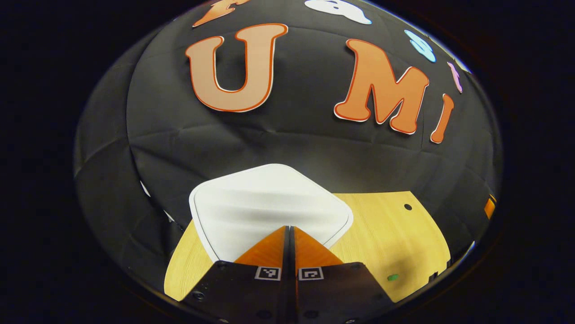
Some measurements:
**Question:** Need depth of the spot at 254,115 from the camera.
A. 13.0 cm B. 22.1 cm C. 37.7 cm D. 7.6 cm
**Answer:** C

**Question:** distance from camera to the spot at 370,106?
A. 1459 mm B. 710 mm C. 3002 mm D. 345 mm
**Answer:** D

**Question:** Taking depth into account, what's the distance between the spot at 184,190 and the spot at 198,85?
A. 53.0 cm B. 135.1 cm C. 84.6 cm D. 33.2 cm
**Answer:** A

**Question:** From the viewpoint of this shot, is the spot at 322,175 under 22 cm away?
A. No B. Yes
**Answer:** A

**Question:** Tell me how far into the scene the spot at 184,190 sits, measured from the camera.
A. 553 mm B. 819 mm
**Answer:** A

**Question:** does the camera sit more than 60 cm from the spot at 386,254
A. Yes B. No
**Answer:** B

